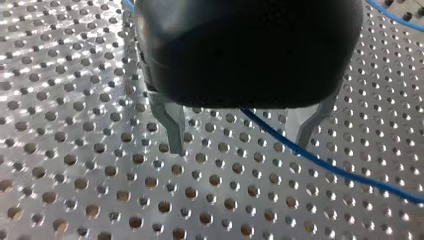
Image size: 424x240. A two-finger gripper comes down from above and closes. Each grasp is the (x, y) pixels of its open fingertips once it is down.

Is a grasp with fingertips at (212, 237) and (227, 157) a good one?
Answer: No

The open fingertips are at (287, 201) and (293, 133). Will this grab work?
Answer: Yes

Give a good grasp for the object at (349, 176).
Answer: [[258, 195], [332, 144]]

